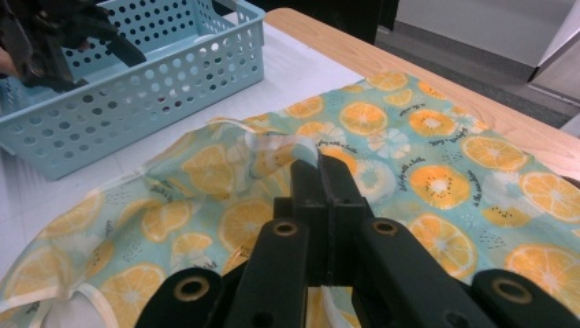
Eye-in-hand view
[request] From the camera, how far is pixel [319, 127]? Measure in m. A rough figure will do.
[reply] 0.32 metres
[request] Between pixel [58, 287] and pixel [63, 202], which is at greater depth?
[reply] Pixel [63, 202]
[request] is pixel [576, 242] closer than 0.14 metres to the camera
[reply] No
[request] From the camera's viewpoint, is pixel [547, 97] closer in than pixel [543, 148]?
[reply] No
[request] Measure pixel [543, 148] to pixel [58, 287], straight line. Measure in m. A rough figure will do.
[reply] 0.45 metres
